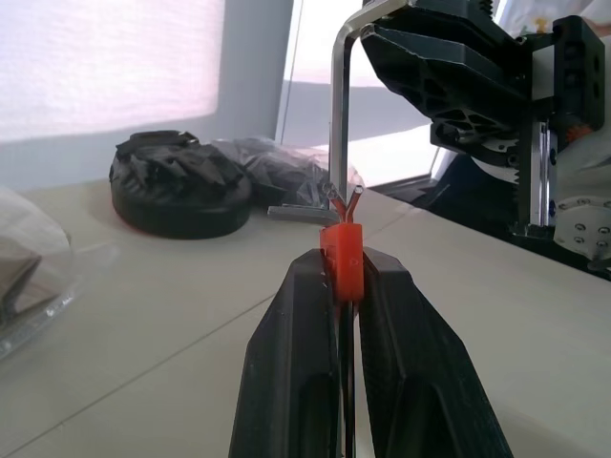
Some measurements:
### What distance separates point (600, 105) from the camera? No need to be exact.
It's roughly 14cm from the lens.

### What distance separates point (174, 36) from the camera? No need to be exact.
It's roughly 77cm from the lens.

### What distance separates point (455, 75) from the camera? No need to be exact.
It's roughly 11cm from the lens.

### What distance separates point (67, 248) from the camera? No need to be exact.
It's roughly 31cm from the lens.

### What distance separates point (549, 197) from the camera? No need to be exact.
It's roughly 13cm from the lens.

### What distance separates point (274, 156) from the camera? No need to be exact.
It's roughly 58cm from the lens.

